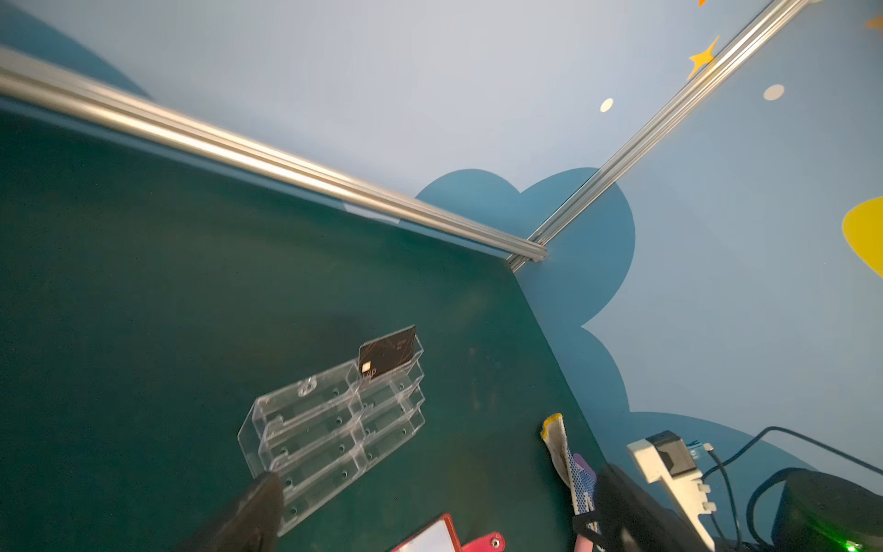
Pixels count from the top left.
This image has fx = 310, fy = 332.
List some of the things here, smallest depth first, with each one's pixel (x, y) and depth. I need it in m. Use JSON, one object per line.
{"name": "clear acrylic card holder", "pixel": [321, 432], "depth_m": 0.356}
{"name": "black card", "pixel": [380, 356], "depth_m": 0.368}

